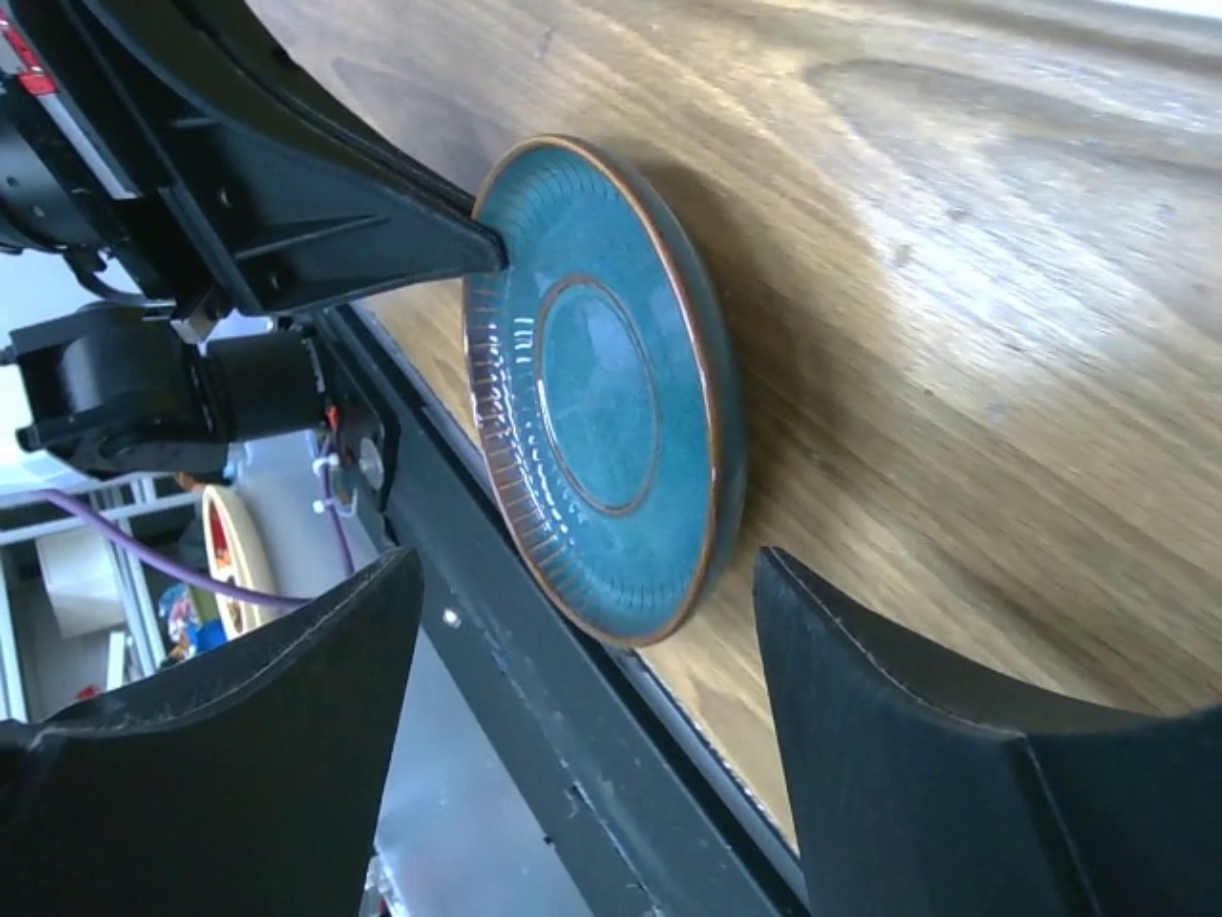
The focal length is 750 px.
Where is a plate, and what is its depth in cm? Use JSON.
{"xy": [602, 383], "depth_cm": 21.8}
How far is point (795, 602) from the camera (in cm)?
11.1
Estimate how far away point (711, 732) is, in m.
0.24
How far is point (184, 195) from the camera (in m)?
0.21
